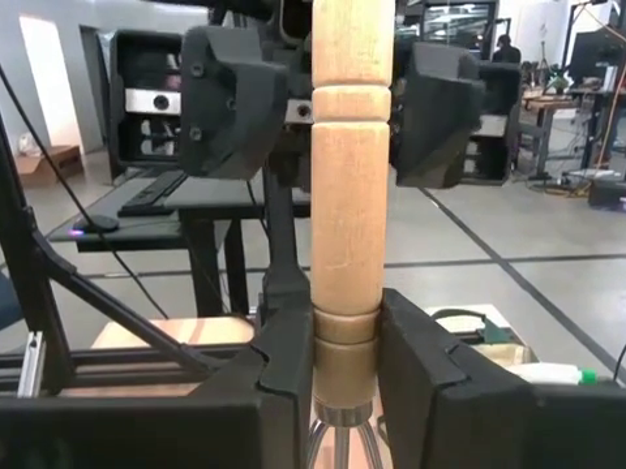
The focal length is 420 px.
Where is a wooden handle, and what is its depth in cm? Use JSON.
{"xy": [352, 24], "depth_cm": 8.4}
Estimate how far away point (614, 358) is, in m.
1.948
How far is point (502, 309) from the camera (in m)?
2.365
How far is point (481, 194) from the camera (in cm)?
429.4
